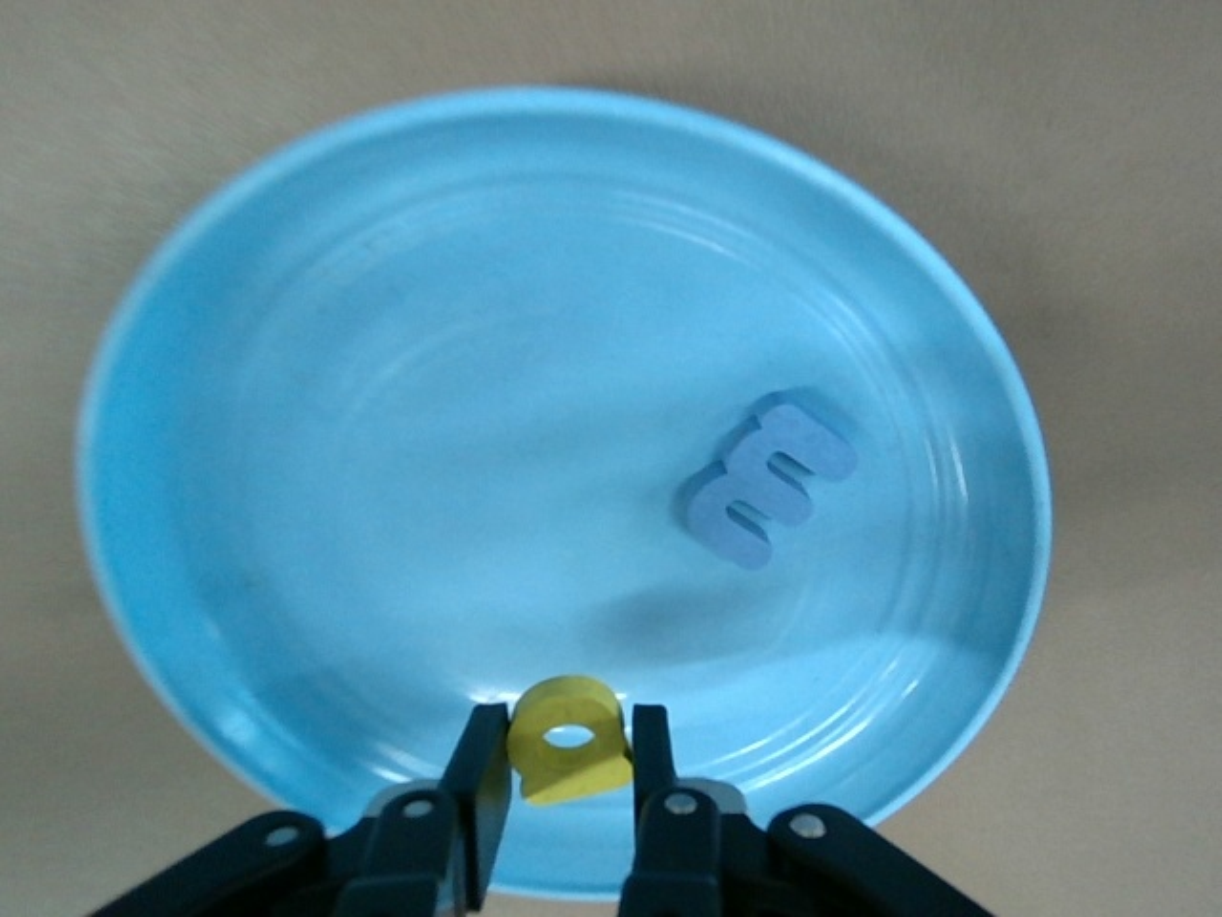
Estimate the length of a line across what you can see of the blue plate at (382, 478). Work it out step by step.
Actual size ≈ 18.2 cm
Edges: (77, 464), (1043, 453)
Apparent size = √((1043 − 77)² + (464 − 453)²) = 966 px
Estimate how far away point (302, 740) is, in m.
0.191
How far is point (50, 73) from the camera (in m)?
0.136
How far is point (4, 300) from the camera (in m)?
0.157
